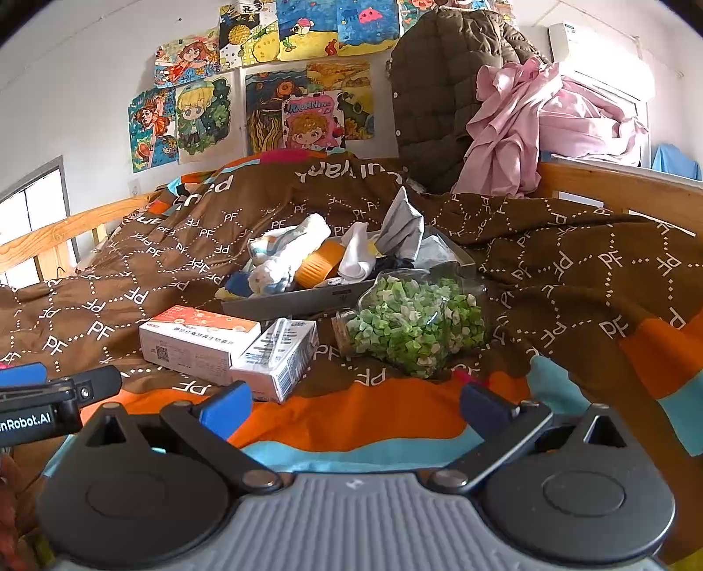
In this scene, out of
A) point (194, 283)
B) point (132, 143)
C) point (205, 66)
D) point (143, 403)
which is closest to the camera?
point (143, 403)

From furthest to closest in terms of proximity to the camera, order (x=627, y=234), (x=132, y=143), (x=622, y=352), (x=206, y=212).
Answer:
1. (x=132, y=143)
2. (x=206, y=212)
3. (x=627, y=234)
4. (x=622, y=352)

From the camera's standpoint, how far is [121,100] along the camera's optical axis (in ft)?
3.24

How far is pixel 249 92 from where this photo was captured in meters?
1.09

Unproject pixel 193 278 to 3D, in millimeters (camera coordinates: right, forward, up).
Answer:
(-300, 548, 49)

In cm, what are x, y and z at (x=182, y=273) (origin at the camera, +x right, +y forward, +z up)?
(-32.7, 55.3, 6.0)

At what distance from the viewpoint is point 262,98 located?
1.11m

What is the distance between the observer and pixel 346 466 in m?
0.22

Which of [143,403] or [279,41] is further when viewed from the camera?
[279,41]

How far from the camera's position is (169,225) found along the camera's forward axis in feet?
2.44

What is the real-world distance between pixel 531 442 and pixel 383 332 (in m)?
0.27

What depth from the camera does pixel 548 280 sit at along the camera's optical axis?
371mm

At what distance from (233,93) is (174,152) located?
359 mm

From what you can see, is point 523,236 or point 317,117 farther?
point 317,117

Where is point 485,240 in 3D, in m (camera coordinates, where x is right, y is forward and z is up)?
(0.216, 0.508, 0.108)

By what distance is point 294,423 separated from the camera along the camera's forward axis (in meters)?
0.27

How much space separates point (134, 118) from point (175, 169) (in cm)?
36.4

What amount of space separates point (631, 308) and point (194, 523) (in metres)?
0.33

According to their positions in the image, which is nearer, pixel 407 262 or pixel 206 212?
pixel 407 262

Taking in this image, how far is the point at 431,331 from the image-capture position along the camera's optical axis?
1.005 ft

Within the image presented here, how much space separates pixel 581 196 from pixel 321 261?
1.559 feet

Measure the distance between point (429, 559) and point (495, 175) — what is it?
69.8 cm

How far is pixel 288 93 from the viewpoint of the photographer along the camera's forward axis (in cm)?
111.4
